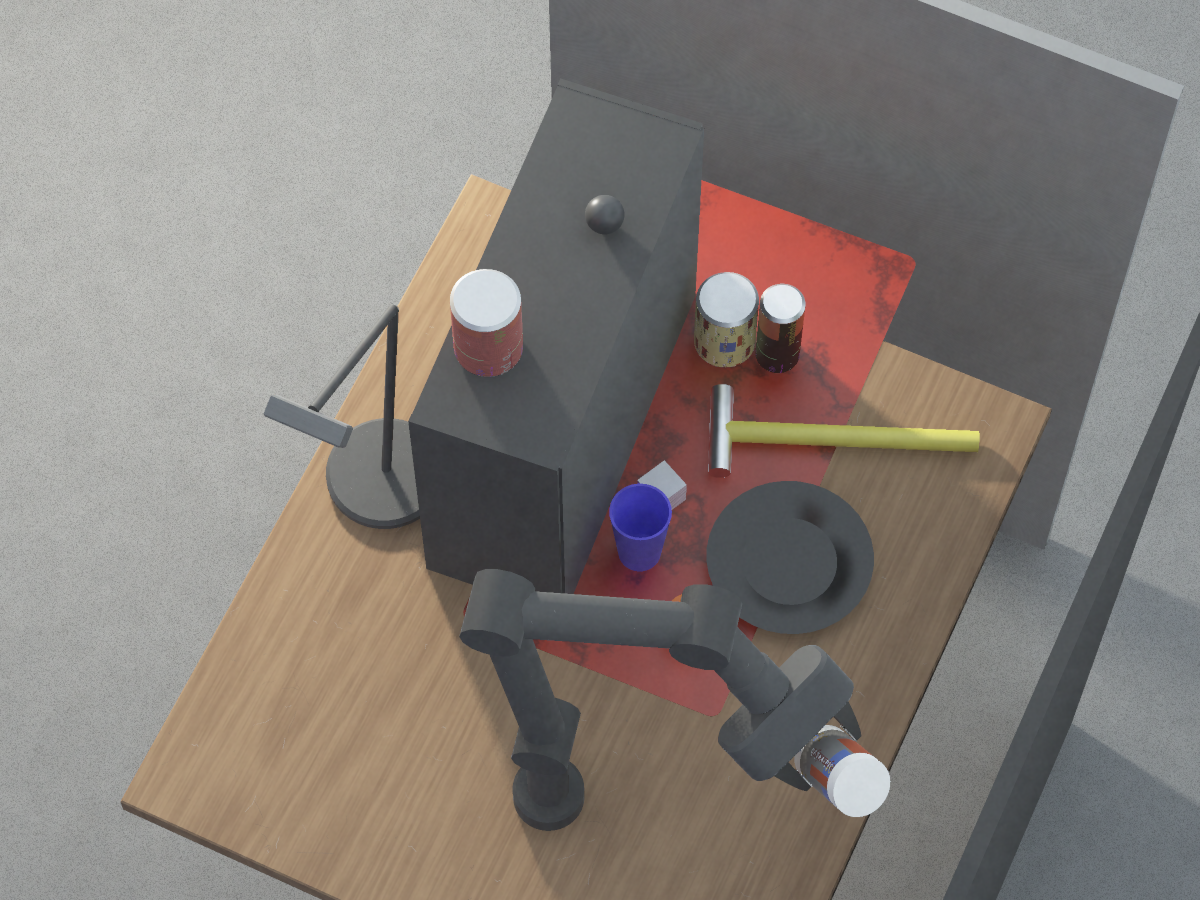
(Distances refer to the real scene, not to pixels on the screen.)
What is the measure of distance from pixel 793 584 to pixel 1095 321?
650 millimetres

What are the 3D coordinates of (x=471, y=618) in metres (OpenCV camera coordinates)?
(-0.125, 0.165, 3.173)

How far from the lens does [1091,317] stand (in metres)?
4.150

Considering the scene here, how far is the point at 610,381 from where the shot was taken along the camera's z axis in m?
3.528

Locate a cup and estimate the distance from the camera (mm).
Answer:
[640, 525], 3776 mm

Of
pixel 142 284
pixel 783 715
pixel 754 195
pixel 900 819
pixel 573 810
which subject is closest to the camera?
pixel 783 715

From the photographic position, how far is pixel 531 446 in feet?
11.210

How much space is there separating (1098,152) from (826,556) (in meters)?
0.575

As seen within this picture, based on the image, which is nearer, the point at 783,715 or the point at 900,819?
the point at 783,715

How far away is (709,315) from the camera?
149.51 inches

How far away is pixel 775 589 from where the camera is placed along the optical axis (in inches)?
148.06

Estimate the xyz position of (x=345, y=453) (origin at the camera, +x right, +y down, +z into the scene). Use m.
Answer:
(-0.299, 0.004, 3.823)

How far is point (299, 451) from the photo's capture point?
190.83 inches

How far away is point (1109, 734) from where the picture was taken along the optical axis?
464.9cm

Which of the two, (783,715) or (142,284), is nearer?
(783,715)

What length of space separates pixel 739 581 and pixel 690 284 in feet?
1.209

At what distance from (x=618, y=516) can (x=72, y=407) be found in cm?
141.6

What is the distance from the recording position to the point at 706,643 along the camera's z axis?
321.5cm
